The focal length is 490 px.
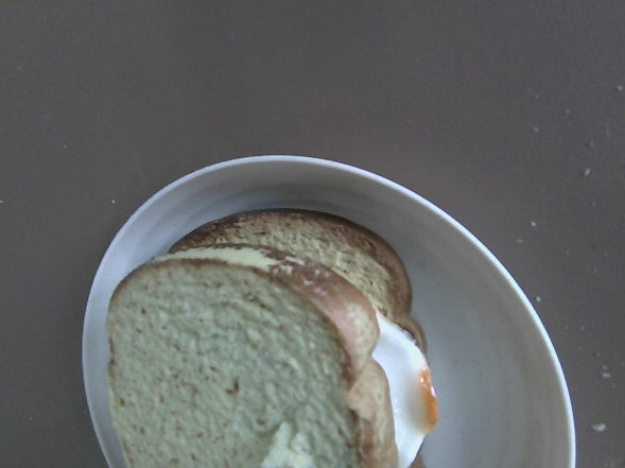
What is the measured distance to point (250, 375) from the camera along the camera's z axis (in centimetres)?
13.9

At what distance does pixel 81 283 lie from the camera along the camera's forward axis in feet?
0.84

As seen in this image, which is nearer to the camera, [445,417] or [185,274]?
[185,274]

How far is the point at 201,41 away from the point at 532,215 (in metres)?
0.15

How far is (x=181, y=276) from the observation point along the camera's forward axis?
0.14 metres

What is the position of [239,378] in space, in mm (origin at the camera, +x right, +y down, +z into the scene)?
(-21, 41, 141)

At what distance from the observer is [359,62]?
185mm

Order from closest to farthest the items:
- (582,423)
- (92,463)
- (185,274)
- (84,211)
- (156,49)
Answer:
1. (185,274)
2. (582,423)
3. (156,49)
4. (84,211)
5. (92,463)

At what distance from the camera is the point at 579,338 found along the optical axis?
0.17m

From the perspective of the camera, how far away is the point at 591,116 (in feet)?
0.52

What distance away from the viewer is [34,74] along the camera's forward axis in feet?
0.81

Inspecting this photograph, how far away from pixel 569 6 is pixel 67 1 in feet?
0.71

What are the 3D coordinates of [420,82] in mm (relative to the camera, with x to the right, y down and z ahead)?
(39, -55, 177)

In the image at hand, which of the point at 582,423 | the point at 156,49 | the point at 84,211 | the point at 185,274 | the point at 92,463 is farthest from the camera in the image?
the point at 92,463

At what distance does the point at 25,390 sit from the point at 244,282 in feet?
0.75

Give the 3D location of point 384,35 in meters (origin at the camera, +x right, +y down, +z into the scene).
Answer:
(0.026, -0.073, 0.179)

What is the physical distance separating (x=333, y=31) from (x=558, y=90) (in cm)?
8.3

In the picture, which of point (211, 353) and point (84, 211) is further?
point (84, 211)

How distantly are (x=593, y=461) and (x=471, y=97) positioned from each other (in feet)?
0.45

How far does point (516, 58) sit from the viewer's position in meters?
0.16

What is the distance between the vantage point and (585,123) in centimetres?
16.0

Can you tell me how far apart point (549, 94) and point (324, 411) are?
0.12 metres

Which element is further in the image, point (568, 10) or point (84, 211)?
point (84, 211)
